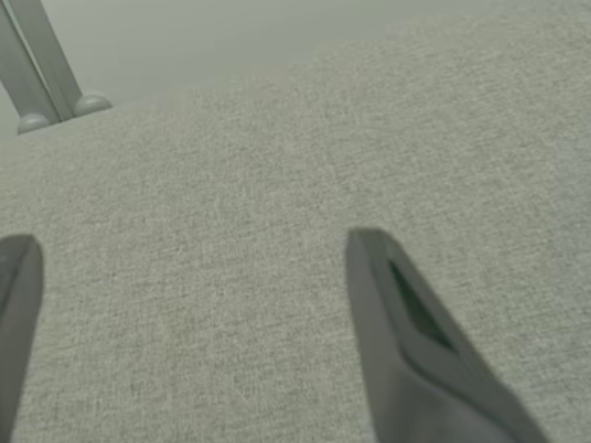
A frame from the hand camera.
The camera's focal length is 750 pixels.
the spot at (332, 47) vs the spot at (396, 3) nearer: spot at (332, 47)
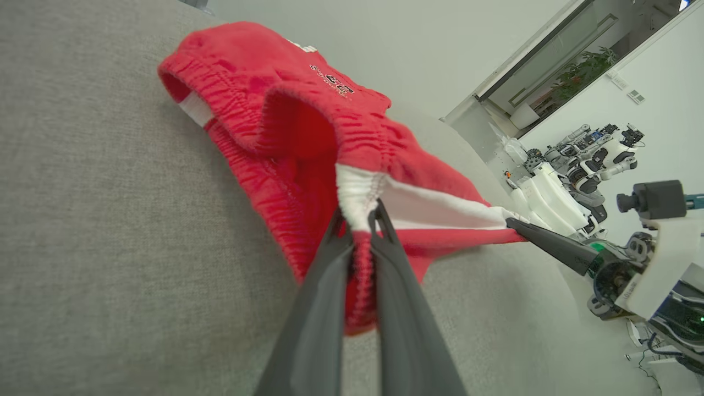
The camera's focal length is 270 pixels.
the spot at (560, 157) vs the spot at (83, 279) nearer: spot at (83, 279)
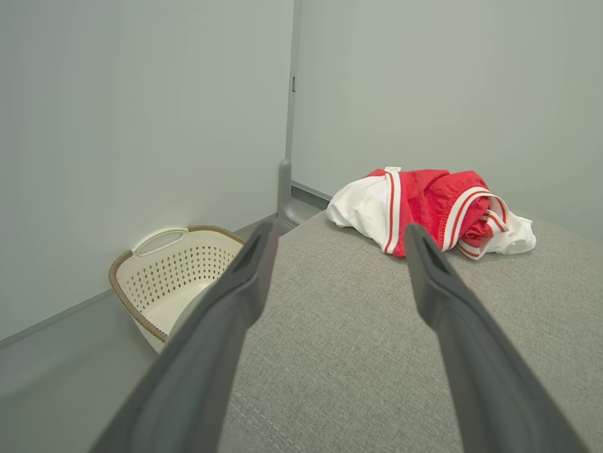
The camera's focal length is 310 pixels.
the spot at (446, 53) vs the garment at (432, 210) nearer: garment at (432, 210)
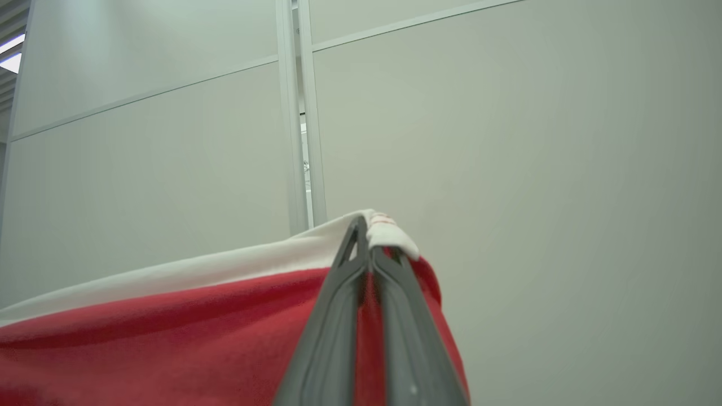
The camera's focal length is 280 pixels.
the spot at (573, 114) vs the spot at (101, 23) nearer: spot at (573, 114)
